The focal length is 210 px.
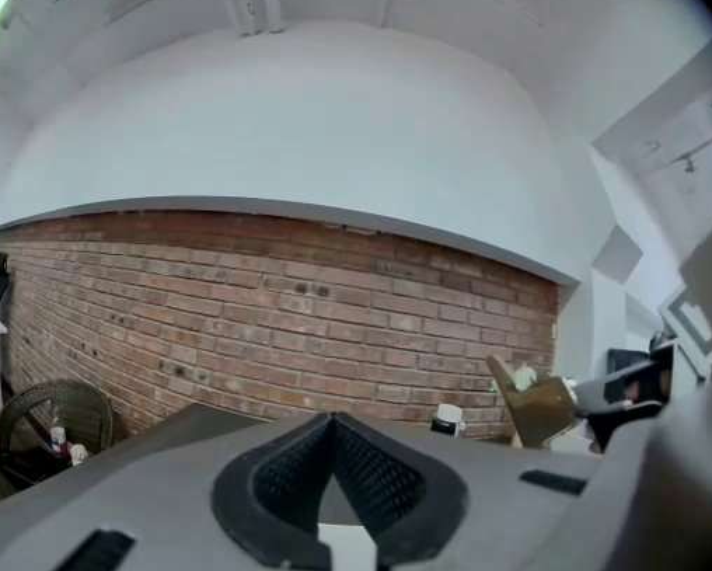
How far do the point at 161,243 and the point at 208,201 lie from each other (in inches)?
11.60

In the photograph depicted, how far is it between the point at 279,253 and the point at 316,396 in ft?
1.588

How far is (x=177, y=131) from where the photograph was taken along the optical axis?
0.585 m

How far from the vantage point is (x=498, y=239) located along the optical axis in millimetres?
650

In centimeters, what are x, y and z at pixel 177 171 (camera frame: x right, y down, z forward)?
(-60.8, -42.0, 54.9)

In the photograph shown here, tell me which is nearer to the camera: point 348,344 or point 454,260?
point 348,344

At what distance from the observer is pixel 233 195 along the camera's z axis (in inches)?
21.90

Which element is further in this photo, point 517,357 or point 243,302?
point 517,357

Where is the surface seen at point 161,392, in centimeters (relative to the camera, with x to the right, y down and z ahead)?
(-68.5, 37.2, 51.0)

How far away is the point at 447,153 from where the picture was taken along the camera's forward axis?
69.4 centimetres

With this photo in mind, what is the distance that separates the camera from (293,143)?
2.028ft

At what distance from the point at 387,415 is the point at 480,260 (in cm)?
66.3

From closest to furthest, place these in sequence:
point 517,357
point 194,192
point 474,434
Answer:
point 194,192
point 474,434
point 517,357

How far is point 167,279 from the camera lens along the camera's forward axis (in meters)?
0.599

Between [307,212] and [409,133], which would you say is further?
[409,133]

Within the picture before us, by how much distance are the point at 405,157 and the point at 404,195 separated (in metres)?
0.158

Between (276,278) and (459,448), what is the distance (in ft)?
2.202

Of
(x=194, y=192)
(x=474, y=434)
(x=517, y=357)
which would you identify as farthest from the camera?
(x=517, y=357)

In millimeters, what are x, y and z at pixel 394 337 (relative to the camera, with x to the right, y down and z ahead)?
(127, 167, 675)

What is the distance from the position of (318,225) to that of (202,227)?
0.438 metres

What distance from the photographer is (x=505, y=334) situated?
2.426 feet

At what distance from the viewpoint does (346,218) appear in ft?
2.104

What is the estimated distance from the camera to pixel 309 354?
62.5 centimetres
